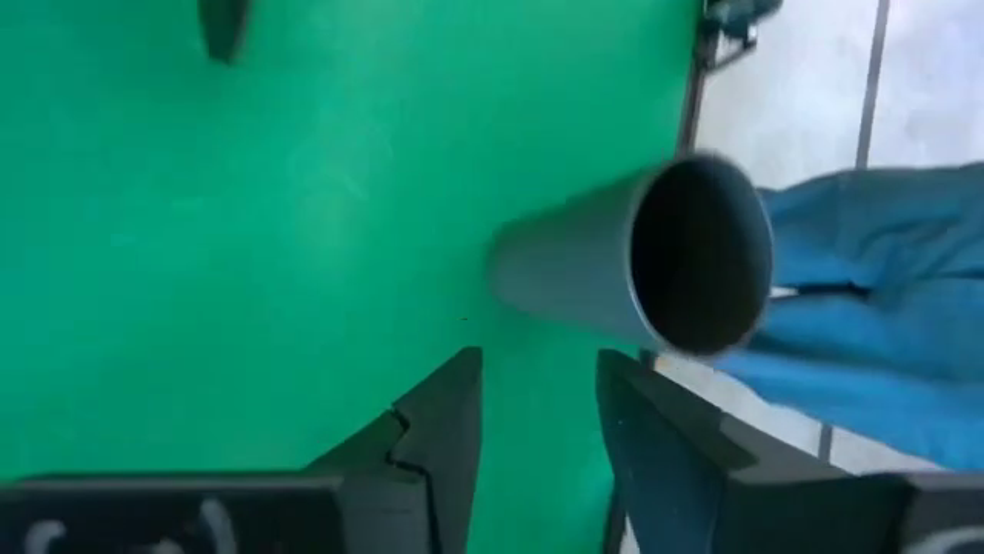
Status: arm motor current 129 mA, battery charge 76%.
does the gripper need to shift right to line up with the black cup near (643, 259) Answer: yep
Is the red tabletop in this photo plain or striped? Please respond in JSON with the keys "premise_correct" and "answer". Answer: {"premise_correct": false, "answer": "The tabletop is green rather than red, and it appears plain."}
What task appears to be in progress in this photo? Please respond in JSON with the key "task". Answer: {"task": "The gripper appears to be approaching a grey cup, possibly to grasp it."}
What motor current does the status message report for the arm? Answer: 129 mA
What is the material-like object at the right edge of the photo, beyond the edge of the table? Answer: Blue fabric, possibly clothing
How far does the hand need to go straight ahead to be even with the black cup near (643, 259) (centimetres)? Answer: That'd be 15.1 centimeters.
